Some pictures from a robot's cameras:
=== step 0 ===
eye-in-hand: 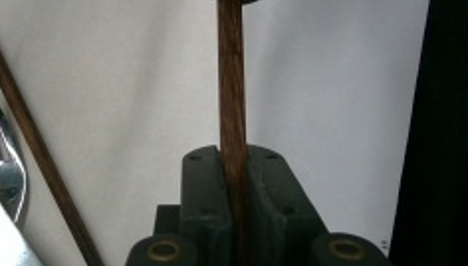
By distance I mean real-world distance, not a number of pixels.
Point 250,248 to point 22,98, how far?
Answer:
roughly 11 cm
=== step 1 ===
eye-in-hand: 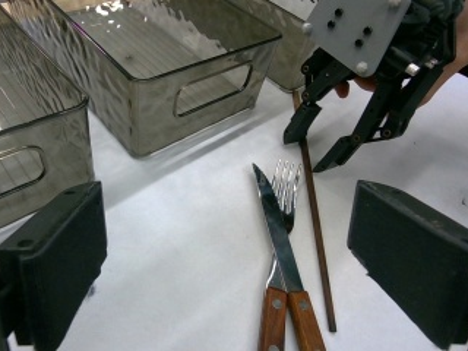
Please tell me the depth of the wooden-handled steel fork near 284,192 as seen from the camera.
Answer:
roughly 27 cm
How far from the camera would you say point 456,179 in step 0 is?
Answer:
roughly 22 cm
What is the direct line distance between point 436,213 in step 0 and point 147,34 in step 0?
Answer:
roughly 16 cm
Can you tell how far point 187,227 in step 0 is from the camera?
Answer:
roughly 8 cm
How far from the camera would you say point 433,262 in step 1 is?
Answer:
roughly 7 cm
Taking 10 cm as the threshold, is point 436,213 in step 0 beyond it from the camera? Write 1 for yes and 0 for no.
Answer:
1
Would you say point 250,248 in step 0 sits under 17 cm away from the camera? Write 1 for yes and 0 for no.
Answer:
1
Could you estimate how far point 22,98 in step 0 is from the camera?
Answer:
roughly 15 cm
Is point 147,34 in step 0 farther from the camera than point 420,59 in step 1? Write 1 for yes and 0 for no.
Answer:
0
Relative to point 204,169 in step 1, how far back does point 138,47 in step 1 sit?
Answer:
roughly 9 cm
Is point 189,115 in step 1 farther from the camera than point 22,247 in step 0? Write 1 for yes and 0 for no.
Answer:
1
